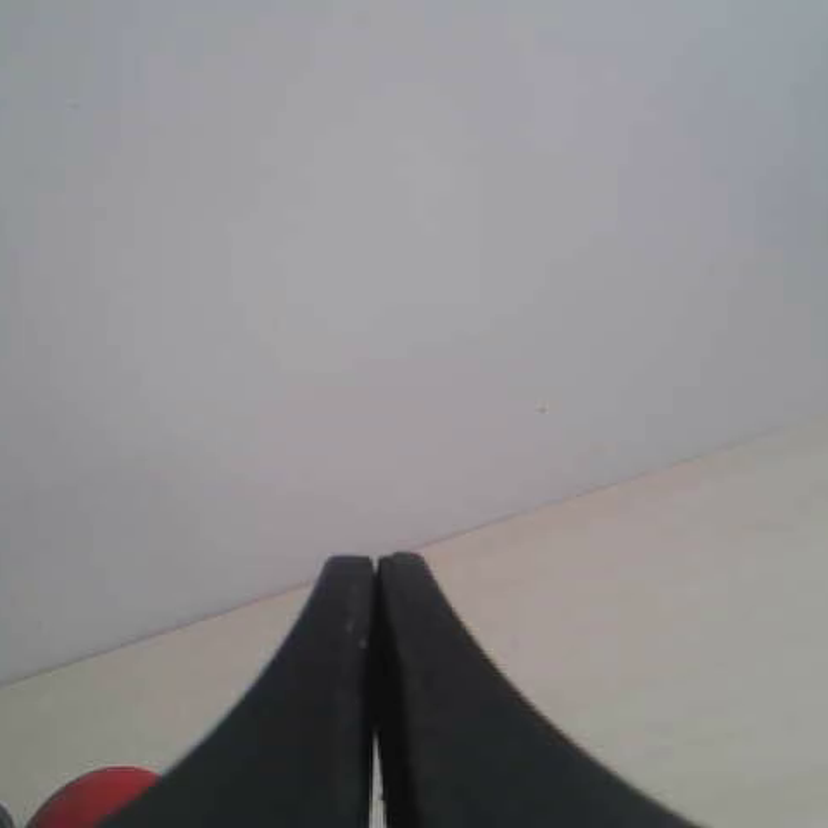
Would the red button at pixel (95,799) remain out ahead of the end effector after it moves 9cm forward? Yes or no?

Yes.

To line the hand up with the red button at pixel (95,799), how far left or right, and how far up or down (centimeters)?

Shift 12.8cm left and 25.6cm down.

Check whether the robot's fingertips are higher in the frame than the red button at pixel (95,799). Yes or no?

Yes.

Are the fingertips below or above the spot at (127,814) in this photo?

The fingertips appear above the spot at (127,814) in the photo.

